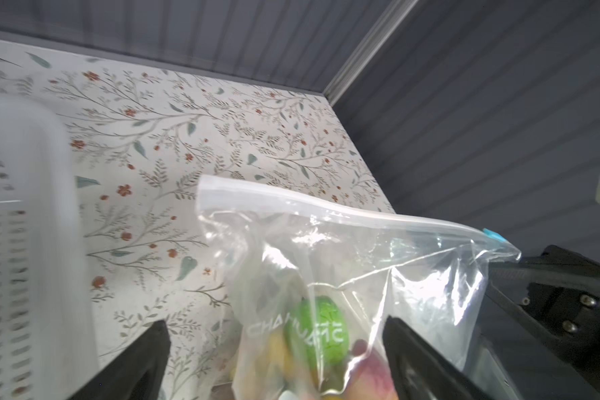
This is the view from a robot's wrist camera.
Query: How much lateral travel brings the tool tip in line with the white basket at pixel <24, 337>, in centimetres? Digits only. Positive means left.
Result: +22
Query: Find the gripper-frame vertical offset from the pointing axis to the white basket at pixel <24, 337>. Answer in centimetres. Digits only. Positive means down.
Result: +10
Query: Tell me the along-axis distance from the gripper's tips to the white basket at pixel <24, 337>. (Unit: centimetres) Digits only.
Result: 7
